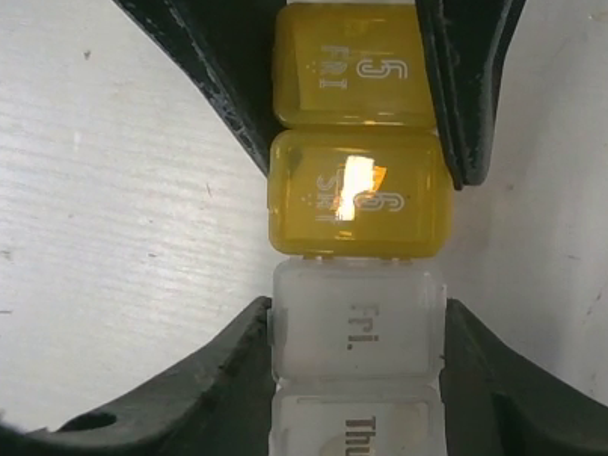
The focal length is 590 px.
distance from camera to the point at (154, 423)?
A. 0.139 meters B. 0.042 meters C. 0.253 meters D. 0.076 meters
D
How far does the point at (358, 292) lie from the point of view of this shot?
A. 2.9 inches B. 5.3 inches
B
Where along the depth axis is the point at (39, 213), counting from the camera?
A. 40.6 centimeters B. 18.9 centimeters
B
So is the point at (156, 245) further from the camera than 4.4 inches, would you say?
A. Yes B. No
A
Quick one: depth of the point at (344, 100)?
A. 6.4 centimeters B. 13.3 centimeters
B
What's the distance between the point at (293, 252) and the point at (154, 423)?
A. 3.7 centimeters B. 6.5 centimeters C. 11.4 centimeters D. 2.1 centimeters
B
